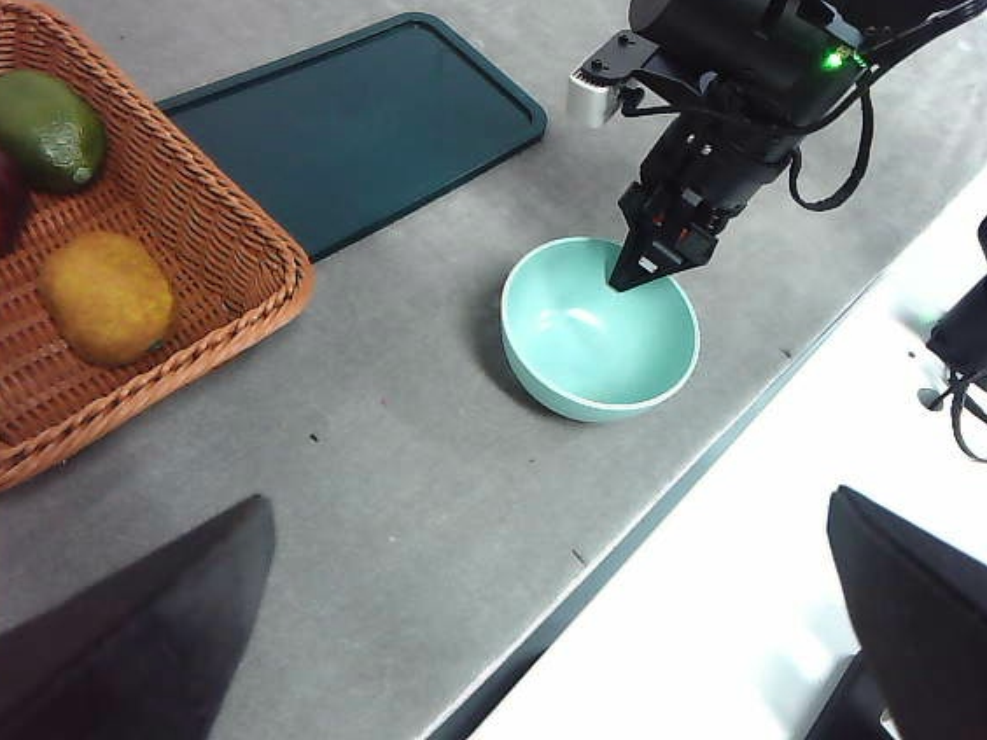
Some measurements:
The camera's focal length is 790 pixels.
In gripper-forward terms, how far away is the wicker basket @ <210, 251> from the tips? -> 33.0 centimeters
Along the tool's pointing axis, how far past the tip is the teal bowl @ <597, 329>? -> 37.4 centimeters
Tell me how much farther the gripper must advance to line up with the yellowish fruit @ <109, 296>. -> 26.7 centimeters
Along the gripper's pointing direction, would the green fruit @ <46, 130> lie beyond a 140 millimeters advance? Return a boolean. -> true
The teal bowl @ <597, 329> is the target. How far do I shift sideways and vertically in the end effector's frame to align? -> right by 2.7 centimeters, then down by 11.4 centimeters
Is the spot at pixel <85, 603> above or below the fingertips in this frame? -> below
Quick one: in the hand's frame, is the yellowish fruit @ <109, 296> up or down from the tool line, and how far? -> down by 5.5 centimeters
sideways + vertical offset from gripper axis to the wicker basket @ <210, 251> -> left by 19.5 centimeters, then down by 4.9 centimeters
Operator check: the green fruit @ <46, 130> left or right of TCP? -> left
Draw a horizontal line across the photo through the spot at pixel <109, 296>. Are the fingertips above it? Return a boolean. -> false
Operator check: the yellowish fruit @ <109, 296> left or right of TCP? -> left
